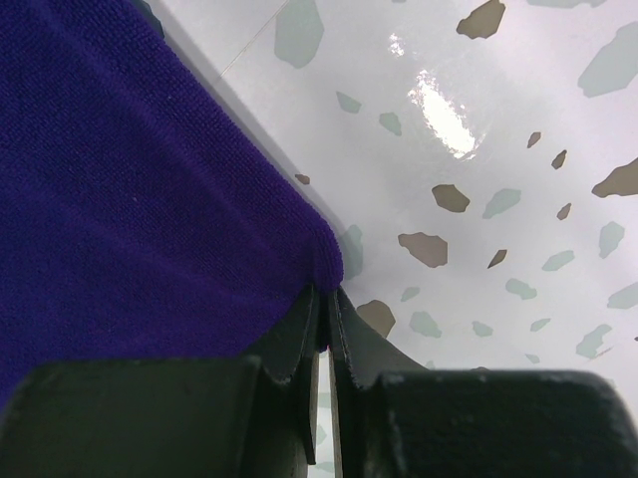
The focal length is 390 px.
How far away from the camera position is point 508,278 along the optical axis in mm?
148

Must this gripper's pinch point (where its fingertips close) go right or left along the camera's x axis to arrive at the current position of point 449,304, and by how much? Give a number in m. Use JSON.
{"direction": "right", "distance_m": 0.050}

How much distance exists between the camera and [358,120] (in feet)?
0.390

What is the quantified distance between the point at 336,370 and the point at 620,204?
12.0 centimetres

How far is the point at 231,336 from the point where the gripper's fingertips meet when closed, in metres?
0.045

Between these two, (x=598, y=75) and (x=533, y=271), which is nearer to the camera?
(x=598, y=75)

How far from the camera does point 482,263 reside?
0.473ft

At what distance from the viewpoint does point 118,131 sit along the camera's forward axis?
0.121 meters

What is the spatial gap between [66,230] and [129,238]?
23 millimetres

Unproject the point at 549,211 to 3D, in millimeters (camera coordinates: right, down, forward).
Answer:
(76, -11, 133)

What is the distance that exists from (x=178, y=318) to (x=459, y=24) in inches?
5.58

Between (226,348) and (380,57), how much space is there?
0.412 feet

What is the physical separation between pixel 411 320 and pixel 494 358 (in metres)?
0.045

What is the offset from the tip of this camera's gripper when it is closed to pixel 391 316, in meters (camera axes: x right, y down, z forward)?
(0.027, 0.011, 0.009)

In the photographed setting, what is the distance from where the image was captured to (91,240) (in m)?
0.142

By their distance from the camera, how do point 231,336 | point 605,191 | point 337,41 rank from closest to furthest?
1. point 337,41
2. point 605,191
3. point 231,336

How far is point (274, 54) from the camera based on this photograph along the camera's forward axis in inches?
4.32

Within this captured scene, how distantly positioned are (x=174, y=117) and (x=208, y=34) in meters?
0.026

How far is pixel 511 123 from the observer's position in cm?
11.8

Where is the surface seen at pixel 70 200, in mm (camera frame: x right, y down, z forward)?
(-89, -15, 135)

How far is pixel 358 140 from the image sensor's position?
122 millimetres

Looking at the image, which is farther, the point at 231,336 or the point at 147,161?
the point at 231,336

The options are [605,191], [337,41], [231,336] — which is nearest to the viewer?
[337,41]

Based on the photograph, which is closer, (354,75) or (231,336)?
(354,75)

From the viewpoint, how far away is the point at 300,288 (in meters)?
0.146

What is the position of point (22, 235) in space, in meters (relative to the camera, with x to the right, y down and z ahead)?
(-0.112, -0.004, 0.142)

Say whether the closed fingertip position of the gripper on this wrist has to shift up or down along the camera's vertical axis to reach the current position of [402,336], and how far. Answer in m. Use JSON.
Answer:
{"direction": "down", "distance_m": 0.020}
